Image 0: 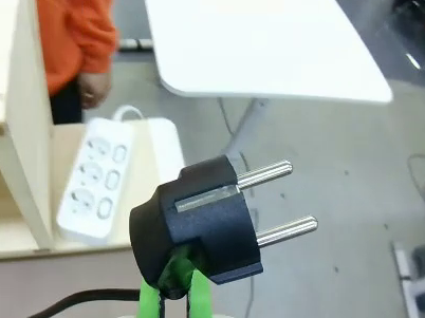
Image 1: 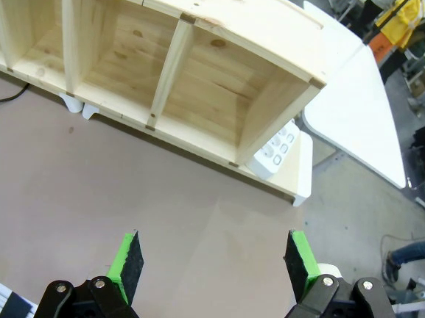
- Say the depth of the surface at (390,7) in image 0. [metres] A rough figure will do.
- 3.1 m
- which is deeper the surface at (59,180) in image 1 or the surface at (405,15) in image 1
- the surface at (405,15) in image 1
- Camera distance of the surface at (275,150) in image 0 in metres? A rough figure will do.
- 1.9 m
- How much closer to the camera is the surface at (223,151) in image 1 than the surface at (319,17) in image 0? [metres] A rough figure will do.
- 0.4 m
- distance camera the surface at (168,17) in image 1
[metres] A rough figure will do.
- 0.5 m
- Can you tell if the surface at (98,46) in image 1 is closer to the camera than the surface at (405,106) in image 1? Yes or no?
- yes
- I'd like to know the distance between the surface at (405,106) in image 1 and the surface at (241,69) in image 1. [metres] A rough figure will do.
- 4.2 m
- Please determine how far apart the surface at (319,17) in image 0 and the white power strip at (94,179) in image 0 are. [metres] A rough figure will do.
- 0.8 m
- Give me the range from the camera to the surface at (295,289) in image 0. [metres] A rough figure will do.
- 1.5 m
